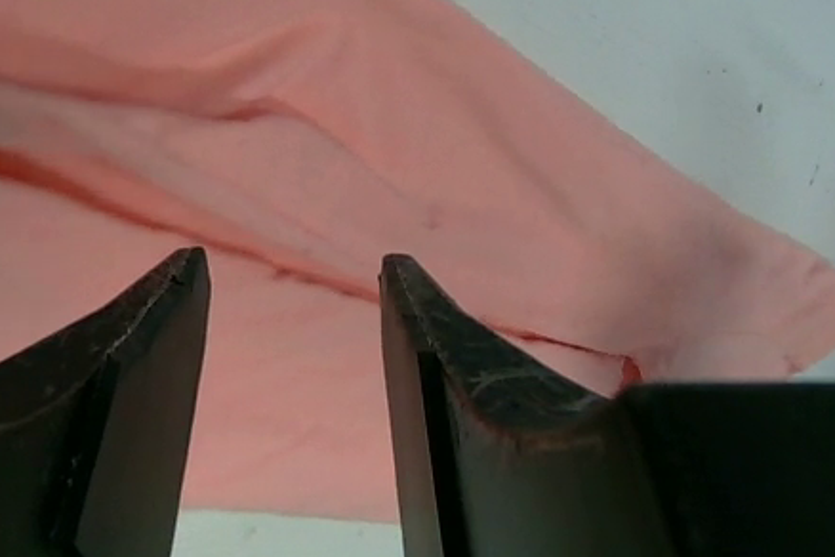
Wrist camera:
How far is the cloth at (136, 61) from where the picture was taken? Use millimetres. Just the number.
Answer:
227
Which direction and how far sideways to align the fingertips with the cloth? Use millimetres.
Answer:
left 51
